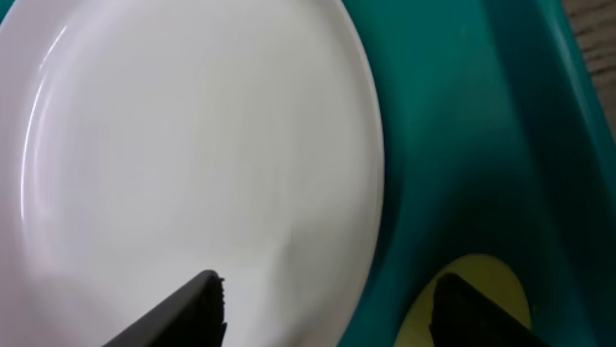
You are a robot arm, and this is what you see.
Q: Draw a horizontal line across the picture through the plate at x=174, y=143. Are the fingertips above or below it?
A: below
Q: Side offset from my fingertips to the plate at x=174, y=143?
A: 5.8 cm left
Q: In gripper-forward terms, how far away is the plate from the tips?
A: 6.8 cm
